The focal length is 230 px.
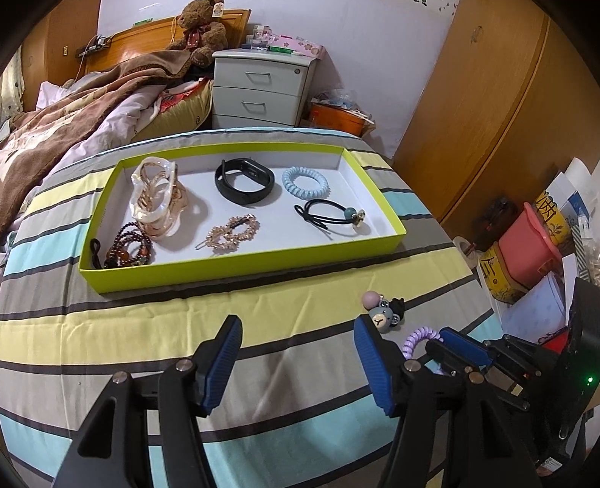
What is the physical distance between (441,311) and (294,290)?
5.84 inches

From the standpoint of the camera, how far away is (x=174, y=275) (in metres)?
0.143

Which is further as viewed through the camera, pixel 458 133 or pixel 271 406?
pixel 458 133

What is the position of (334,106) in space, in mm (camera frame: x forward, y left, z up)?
(1072, -184, 733)

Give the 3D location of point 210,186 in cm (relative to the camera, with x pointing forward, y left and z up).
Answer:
(22.7, 9.3, 6.1)

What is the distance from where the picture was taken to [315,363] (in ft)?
0.471

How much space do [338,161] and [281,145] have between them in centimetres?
8.0

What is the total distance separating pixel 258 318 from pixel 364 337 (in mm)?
82

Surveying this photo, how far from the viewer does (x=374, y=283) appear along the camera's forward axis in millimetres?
197

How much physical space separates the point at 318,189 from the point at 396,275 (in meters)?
0.121

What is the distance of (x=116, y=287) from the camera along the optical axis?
0.434 feet

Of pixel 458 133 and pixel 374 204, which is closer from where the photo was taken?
pixel 374 204

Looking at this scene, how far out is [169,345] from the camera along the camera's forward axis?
5.03 inches

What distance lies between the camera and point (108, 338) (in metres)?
0.115

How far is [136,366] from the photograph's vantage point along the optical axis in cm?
11.1

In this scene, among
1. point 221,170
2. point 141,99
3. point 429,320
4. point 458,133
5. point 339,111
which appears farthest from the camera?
point 339,111

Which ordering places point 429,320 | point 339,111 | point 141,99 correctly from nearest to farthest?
1. point 429,320
2. point 141,99
3. point 339,111

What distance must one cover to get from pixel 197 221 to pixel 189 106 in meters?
0.826

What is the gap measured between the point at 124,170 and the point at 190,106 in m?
0.748

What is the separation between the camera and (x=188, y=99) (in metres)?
0.719

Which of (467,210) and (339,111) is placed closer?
(467,210)

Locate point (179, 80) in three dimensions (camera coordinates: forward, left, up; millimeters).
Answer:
(711, 503, 708)

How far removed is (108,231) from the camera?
161 mm
